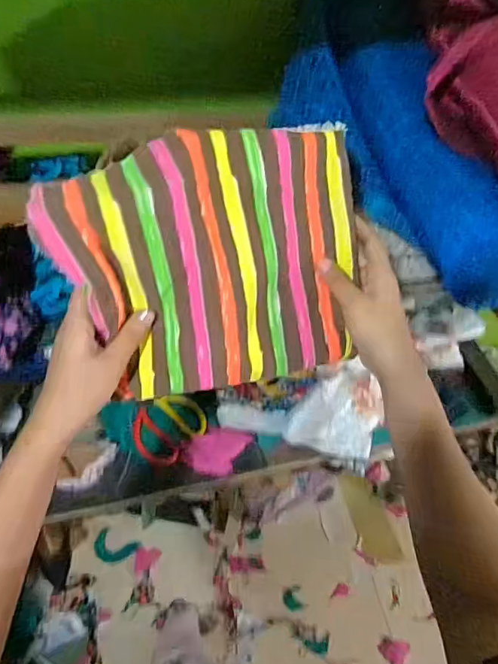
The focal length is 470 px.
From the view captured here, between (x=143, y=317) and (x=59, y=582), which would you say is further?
(x=59, y=582)

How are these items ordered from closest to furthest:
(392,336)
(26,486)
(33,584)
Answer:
(26,486) < (392,336) < (33,584)

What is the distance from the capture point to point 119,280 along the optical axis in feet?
1.136

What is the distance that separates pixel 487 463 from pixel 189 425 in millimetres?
1121

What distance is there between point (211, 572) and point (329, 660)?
34.5 cm

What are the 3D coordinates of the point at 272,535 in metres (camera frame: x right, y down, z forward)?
(0.063, 0.549, 1.276)

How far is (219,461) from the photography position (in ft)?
2.577

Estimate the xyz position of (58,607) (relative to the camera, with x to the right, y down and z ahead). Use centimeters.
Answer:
(-46.3, 66.8, 114.0)

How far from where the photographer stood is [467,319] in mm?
705

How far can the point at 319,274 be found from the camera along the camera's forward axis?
407 millimetres

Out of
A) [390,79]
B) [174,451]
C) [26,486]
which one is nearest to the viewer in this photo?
[26,486]

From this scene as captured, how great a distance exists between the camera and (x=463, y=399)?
982 mm

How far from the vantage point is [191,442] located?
805mm

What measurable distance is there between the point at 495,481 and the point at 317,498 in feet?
1.867

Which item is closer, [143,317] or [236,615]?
[143,317]

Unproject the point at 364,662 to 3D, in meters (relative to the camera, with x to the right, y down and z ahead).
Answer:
(0.280, 0.802, 1.160)

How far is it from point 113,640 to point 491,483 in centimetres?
114.9

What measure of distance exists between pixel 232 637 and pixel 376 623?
1.207ft

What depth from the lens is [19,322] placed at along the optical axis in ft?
1.645

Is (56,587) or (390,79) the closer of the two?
(390,79)

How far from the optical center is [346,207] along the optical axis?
0.401 m

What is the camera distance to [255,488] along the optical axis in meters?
1.293

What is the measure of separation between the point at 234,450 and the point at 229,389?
4.06 inches
